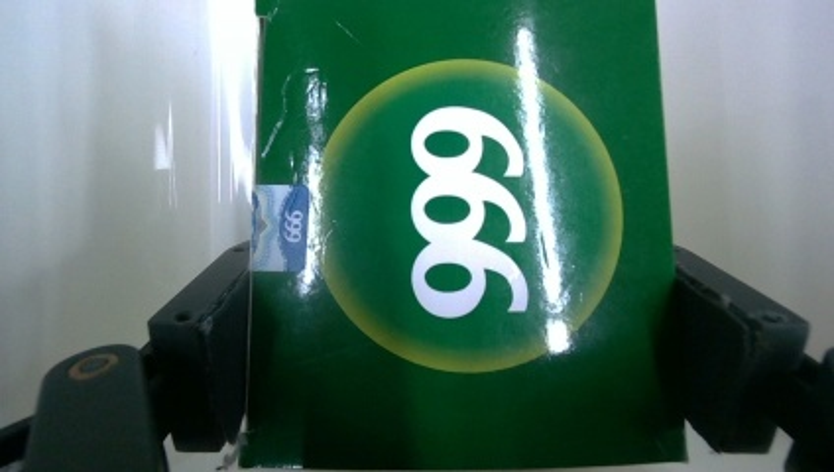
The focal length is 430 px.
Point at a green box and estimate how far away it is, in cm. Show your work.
Pixel: (465, 270)
Opposite edges: (254, 234), (669, 234)
Size in the image = 669 - 254 = 415 px
Actual size ≈ 7.6 cm
Depth = focal length * actual size / size in the image = 430 * 7.6 / 415 = 7.9 cm
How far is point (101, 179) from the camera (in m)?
0.174
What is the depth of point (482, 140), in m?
0.079
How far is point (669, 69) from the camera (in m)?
0.225
